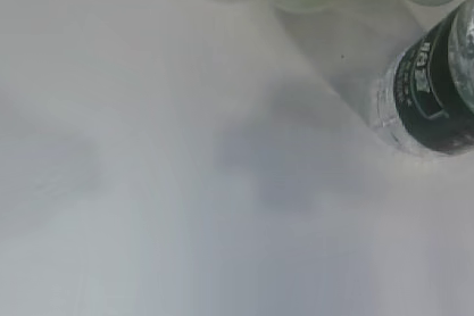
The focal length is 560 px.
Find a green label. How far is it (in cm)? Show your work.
Position in the image: (433, 111)
Opposite edges: (417, 44), (467, 149)
Size in the image = √((467 - 417)² + (149 - 44)²) = 116 px
Actual size ≈ 5.3 cm
Depth = focal length · actual size / size in the image = 560 · 5.3 / 116 = 25.6 cm
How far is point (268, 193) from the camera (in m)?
0.283
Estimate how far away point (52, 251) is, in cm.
25.9
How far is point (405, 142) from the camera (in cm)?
28.4
